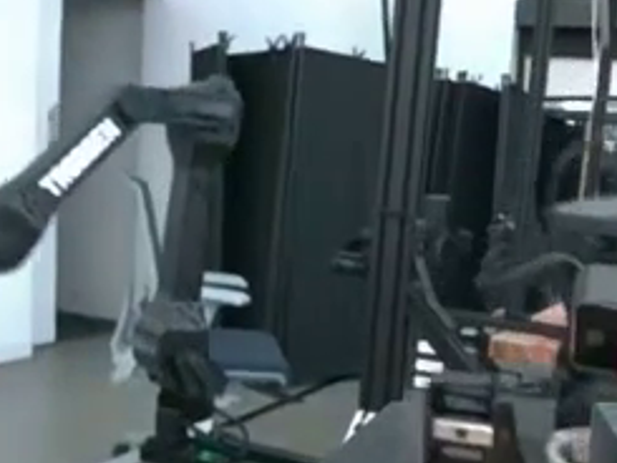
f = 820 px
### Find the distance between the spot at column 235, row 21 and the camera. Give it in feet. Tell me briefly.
Looks like 16 ft.

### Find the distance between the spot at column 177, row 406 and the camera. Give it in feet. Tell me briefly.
Looks like 3 ft.

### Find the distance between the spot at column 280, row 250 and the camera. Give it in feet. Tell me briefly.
Looks like 12 ft.

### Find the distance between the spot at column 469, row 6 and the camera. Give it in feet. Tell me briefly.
Looks like 15 ft.

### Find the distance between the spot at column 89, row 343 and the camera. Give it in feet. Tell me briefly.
Looks like 17 ft.

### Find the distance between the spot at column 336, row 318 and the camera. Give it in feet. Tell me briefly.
Looks like 12 ft.

